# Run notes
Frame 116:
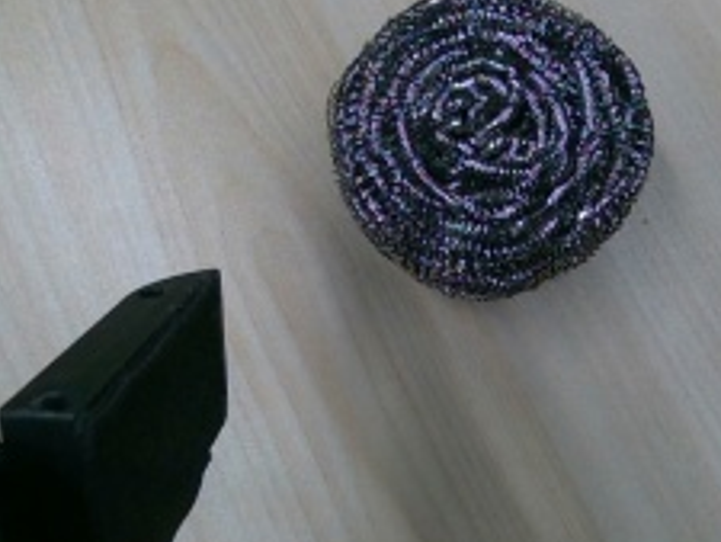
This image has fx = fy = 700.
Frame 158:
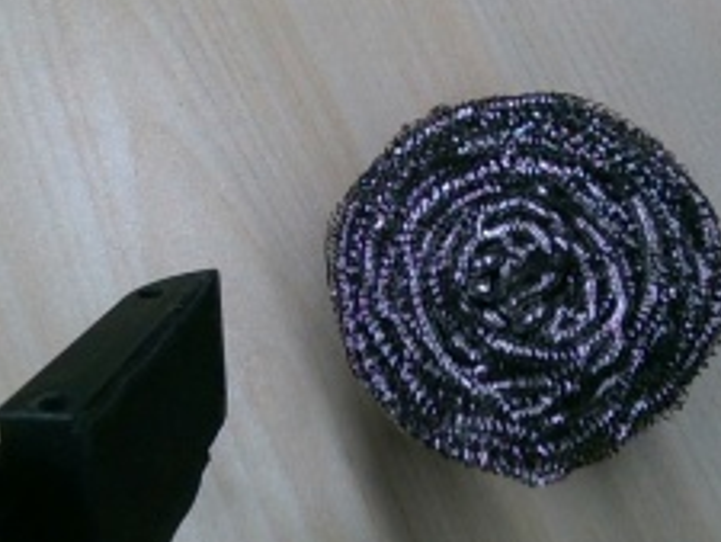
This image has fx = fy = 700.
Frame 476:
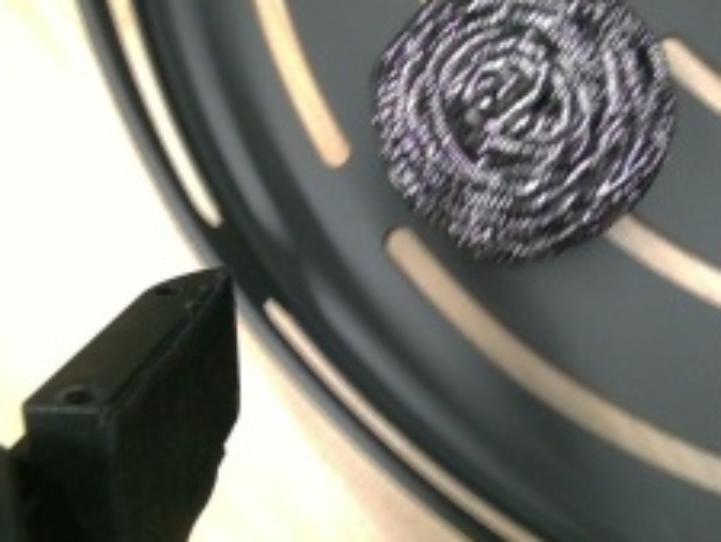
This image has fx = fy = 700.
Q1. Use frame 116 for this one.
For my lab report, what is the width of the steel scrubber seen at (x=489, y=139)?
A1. Around 2.3 in across.

